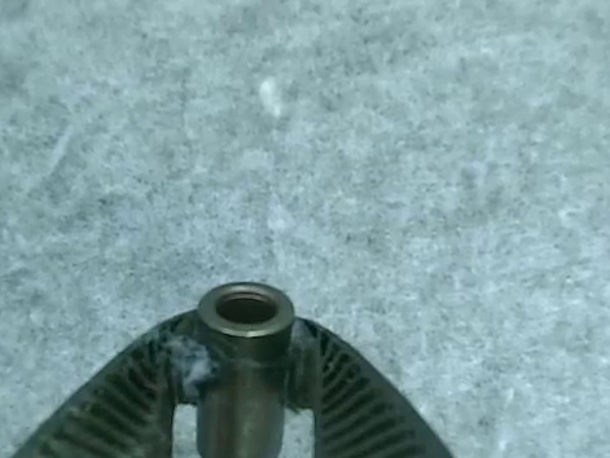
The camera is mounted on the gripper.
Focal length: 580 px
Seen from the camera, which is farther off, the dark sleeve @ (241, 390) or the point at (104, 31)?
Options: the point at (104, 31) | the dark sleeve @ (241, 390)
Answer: the point at (104, 31)
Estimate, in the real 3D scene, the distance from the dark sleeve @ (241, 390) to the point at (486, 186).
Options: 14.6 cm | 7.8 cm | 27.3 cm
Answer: 7.8 cm
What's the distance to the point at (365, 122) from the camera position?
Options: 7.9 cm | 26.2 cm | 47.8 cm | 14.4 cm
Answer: 14.4 cm
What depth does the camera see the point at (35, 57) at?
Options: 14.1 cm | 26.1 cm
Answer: 14.1 cm
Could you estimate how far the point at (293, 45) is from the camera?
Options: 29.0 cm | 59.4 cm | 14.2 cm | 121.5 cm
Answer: 14.2 cm
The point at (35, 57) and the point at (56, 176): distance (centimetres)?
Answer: 3.0 cm
